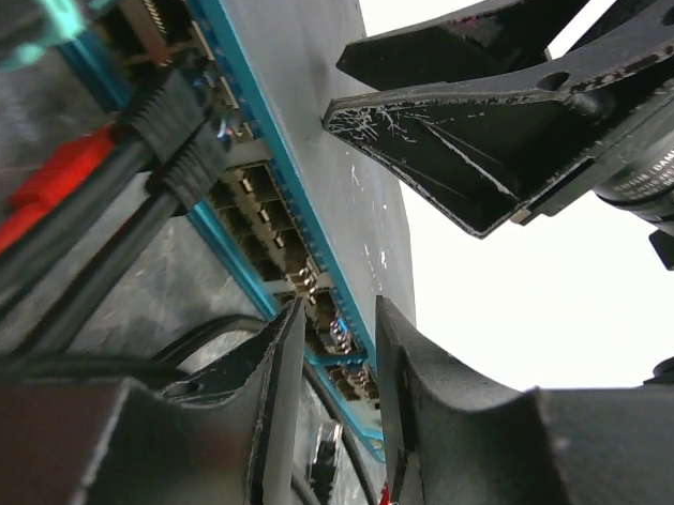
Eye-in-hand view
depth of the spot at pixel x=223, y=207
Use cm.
The depth is 14.4 cm.

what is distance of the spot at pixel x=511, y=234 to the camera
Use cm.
About 71.6 cm from the camera.

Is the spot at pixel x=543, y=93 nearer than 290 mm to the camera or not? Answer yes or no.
yes

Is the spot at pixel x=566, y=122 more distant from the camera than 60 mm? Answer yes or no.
yes

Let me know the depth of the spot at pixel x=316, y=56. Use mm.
It's 178 mm away.

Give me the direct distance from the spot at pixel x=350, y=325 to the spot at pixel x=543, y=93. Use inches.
Looks like 4.9 in.

